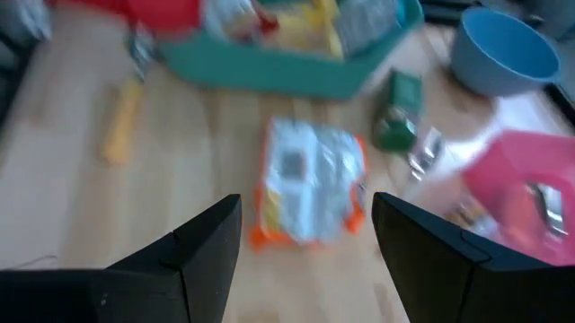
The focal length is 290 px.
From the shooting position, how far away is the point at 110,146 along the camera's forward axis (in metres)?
0.272

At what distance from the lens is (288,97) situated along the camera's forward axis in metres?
0.358

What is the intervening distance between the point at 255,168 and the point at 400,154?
175 millimetres

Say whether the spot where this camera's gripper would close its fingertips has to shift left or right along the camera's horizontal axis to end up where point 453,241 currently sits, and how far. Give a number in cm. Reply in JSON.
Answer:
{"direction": "right", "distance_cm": 3.0}

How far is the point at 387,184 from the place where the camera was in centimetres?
32.3

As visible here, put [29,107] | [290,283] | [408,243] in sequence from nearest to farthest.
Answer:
[408,243], [290,283], [29,107]

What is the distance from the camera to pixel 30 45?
316mm

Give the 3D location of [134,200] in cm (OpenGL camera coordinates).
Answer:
(-13.3, -3.6, -25.5)

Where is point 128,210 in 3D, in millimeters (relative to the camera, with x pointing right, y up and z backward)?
(-135, -44, -250)

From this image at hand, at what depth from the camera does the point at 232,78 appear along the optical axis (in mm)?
322

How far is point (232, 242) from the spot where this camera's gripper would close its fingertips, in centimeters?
3.4

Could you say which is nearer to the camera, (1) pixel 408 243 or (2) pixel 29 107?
(1) pixel 408 243

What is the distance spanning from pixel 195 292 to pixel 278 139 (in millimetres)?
216

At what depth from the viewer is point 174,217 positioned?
0.838ft

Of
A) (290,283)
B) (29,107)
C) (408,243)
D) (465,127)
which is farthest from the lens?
(465,127)

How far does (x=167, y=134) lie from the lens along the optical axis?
0.296 metres

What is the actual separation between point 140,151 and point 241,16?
0.542 ft

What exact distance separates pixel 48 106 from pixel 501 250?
36.4cm

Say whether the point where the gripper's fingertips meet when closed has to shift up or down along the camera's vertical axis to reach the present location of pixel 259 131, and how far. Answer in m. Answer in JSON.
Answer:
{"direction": "up", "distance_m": 0.049}

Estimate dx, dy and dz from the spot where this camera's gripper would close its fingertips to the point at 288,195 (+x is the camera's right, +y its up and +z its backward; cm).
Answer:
(-0.8, -1.3, -14.5)

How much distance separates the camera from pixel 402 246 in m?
0.091

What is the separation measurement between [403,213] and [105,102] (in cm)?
31.4

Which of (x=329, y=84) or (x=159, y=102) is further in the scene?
(x=329, y=84)

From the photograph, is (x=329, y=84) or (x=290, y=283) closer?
(x=290, y=283)

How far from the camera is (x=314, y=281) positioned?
0.253 meters

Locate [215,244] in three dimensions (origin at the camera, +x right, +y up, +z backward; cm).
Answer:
(-1.9, -2.2, -7.6)

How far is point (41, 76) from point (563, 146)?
58.2cm
